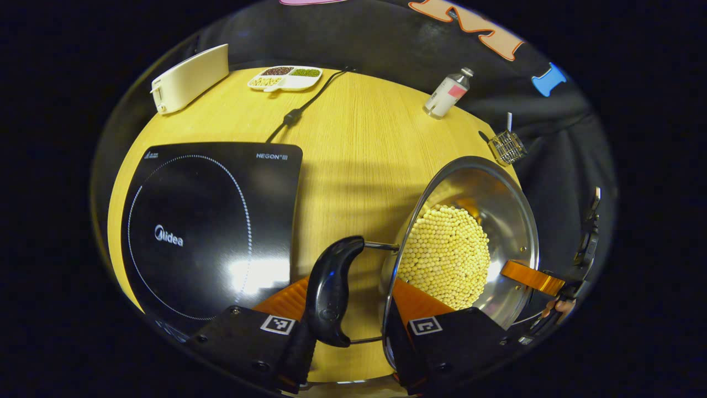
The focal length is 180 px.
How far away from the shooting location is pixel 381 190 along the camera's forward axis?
23.2cm

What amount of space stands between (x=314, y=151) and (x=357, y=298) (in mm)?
219

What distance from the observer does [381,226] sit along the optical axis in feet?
0.691

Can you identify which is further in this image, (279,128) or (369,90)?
(369,90)

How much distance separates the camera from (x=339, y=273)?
0.307ft

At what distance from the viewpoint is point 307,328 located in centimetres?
6.7

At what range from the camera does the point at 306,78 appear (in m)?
0.295

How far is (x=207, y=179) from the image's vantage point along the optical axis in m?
0.128

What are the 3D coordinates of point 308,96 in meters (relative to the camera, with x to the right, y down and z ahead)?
(-0.089, -0.239, 0.287)

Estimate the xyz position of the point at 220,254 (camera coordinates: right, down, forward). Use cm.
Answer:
(-11.2, 5.0, 11.1)

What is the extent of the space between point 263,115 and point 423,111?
1.197 ft

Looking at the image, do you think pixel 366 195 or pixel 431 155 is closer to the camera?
pixel 366 195

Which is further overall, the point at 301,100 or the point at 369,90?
the point at 369,90

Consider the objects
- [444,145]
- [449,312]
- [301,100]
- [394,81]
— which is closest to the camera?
[449,312]

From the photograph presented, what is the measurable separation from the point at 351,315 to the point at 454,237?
15.8 cm

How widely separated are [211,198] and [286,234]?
84 mm

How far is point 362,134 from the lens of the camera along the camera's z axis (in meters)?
0.269

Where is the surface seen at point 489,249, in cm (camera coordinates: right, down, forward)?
(20.1, 8.0, 19.4)

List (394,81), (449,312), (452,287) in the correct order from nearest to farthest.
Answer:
(449,312), (452,287), (394,81)

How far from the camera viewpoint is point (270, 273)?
0.119 m

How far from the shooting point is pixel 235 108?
0.770ft

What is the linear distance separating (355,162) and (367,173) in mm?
25

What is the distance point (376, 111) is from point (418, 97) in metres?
0.221
